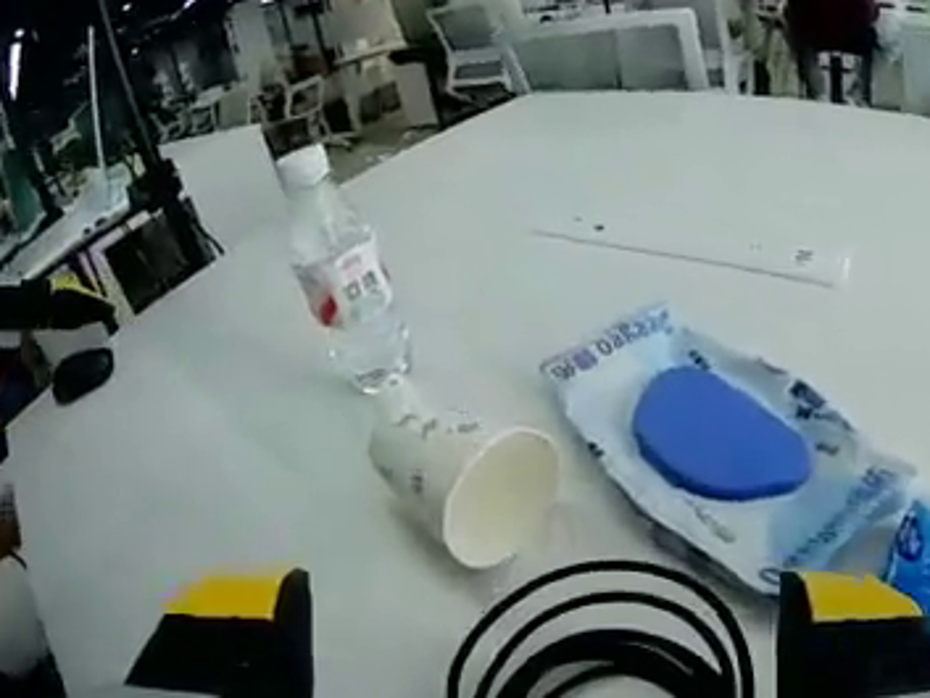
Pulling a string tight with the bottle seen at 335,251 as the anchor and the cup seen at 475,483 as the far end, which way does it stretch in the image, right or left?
right

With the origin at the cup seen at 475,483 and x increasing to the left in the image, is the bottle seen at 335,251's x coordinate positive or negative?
positive

